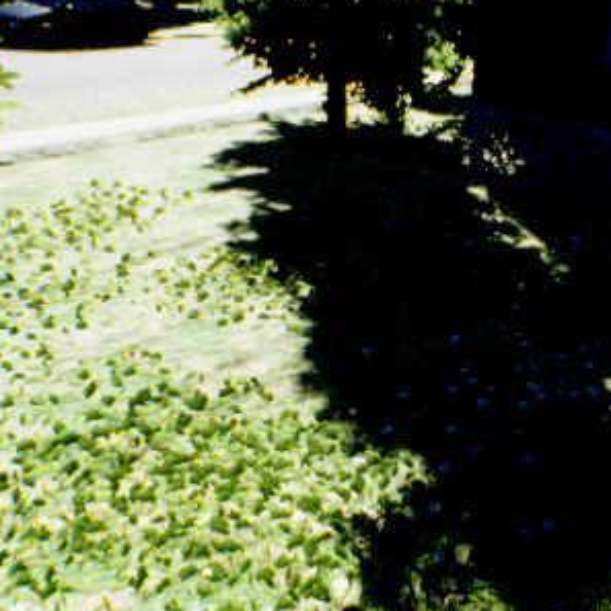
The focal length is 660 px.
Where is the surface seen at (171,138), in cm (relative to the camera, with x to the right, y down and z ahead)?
(-217, -289, 1234)

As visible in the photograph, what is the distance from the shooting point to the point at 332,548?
3759mm

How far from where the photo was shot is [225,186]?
9873 millimetres

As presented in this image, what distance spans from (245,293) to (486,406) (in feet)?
9.31

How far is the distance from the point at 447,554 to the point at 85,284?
461 cm

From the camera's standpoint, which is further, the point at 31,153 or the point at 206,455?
the point at 31,153

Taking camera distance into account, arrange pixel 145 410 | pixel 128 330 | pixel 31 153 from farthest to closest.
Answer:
pixel 31 153 → pixel 128 330 → pixel 145 410

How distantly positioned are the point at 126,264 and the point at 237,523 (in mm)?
4137

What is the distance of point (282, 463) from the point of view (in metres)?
4.36

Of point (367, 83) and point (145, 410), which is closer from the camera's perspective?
point (145, 410)

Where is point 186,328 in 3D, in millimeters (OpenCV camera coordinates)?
(-975, 210, 6155)

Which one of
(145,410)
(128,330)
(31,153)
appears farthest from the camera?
(31,153)

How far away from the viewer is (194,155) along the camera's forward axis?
11.4 meters

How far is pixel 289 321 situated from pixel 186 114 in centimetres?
874

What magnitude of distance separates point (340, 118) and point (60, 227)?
21.3 feet

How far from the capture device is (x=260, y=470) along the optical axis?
4.30 m

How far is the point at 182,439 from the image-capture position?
4.75 meters

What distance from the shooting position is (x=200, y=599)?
11.6 feet

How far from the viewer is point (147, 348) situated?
226 inches

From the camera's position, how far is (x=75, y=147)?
11422 millimetres

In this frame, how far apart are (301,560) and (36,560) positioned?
4.48ft

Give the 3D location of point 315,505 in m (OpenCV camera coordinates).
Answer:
(0.09, 1.21, 4.03)

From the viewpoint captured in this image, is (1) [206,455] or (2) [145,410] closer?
(1) [206,455]
